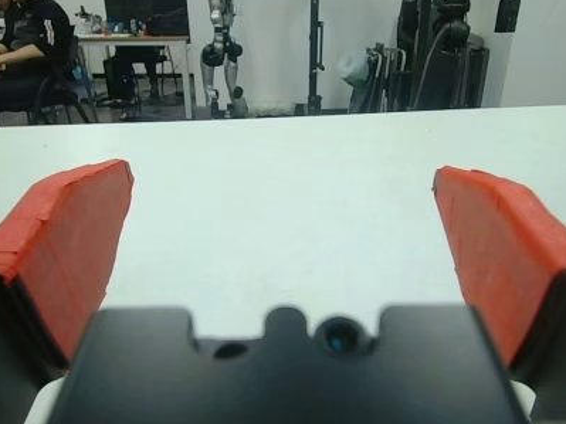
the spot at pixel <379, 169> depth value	1.4 ft
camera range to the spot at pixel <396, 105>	6.6 ft
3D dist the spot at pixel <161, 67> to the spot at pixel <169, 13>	1.5 ft
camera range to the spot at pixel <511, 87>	9.0 ft
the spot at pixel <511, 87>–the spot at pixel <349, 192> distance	9.4 ft
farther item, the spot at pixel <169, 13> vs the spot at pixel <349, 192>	The spot at pixel <169, 13>
